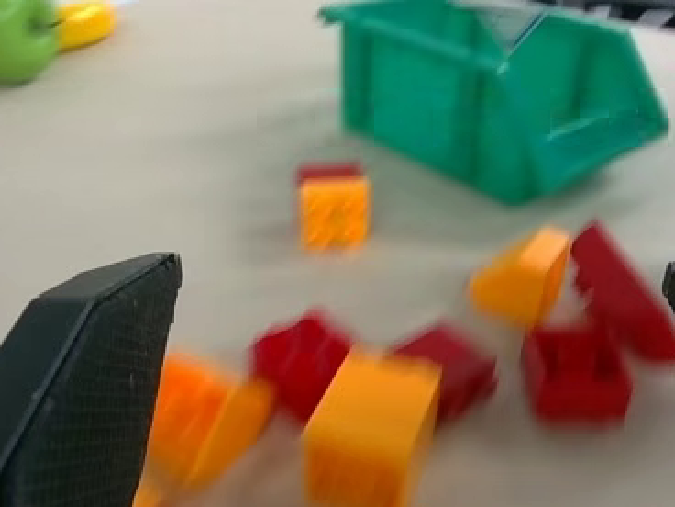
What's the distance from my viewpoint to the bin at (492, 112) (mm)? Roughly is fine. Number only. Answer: 375
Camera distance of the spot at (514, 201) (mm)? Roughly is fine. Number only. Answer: 392
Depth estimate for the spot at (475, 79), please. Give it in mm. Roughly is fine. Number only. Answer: 373
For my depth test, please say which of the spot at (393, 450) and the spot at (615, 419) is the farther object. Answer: spot at (615, 419)
